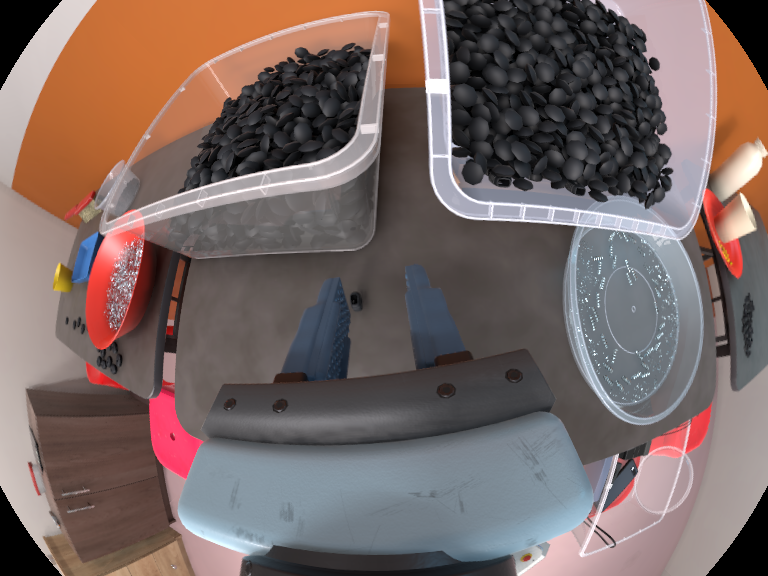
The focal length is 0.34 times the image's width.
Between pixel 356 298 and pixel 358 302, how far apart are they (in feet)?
0.059

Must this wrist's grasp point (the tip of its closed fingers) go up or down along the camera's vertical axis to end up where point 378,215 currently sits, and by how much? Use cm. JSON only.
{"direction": "up", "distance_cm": 7.7}

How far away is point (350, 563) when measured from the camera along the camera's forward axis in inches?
0.94

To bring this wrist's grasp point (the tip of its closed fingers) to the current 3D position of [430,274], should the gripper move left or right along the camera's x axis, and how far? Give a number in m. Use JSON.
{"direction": "right", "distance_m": 0.048}

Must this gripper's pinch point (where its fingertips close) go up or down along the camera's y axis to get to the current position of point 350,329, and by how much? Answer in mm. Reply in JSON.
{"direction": "down", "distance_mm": 35}

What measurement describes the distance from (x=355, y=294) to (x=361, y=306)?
0.039 ft

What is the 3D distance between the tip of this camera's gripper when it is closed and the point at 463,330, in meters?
0.107

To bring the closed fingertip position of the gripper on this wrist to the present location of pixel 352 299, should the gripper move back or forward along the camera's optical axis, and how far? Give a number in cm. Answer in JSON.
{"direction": "forward", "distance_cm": 7.3}

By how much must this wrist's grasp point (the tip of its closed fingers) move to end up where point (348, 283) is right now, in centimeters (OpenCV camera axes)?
(-2.9, -0.7, 9.2)

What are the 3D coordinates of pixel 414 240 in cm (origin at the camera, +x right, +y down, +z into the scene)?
(3.0, -4.6, 24.9)

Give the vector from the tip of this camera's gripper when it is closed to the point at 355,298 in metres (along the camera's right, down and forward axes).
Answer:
(-0.021, 0.007, 0.082)

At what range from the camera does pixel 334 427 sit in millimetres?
54

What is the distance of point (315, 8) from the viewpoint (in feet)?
0.675

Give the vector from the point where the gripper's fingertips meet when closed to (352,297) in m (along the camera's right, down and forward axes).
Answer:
(-0.023, 0.006, 0.074)

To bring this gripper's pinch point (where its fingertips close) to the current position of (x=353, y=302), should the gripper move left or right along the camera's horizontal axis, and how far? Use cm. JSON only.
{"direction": "left", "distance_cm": 2.3}

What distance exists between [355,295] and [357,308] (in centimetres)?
1.2

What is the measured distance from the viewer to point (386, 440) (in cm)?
5.1

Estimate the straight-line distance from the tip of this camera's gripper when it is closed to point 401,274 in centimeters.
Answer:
9.2

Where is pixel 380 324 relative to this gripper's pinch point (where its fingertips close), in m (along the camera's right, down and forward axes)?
(0.001, 0.030, 0.078)

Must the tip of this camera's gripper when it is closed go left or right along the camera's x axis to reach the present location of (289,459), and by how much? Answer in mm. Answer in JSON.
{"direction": "left", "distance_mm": 16}
